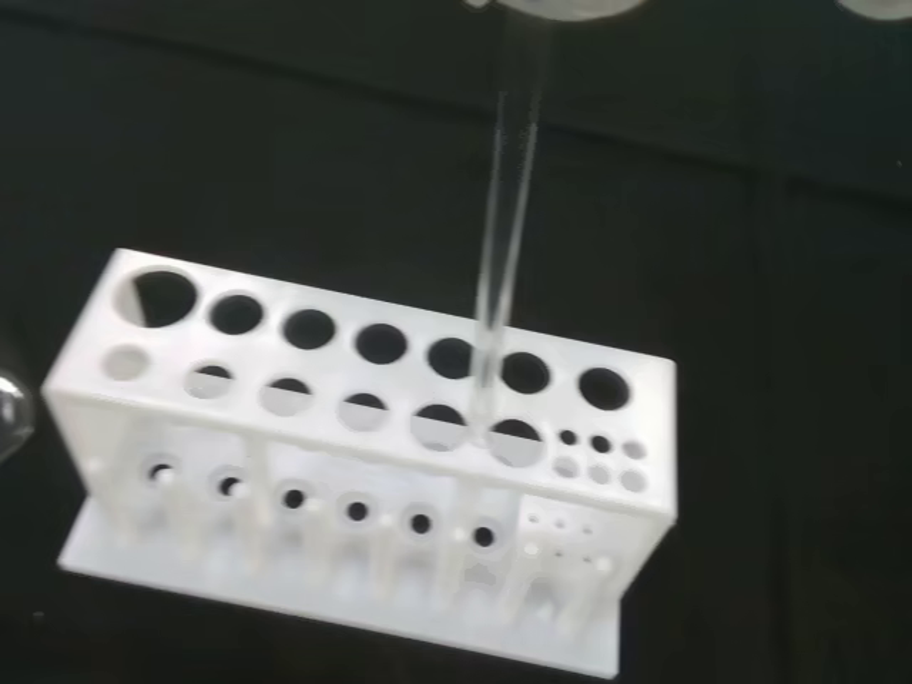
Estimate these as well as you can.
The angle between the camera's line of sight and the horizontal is 52 degrees.
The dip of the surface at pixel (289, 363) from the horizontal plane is 5 degrees.
